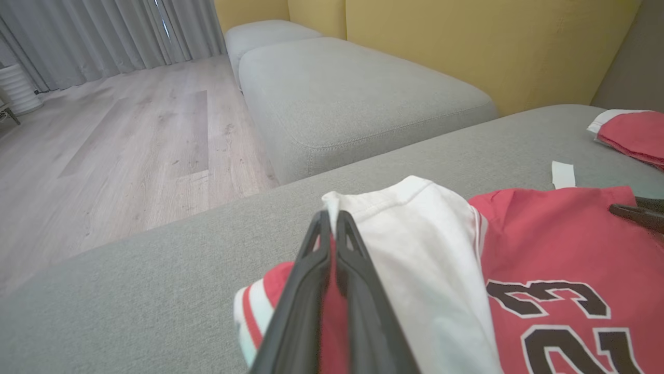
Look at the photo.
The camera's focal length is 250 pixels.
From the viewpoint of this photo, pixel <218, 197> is 0.94 meters away.
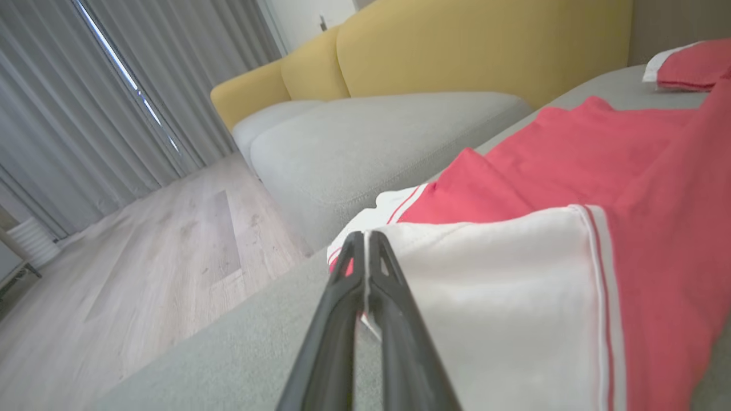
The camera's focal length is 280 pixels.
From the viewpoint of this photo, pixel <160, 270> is 1.30 meters away.
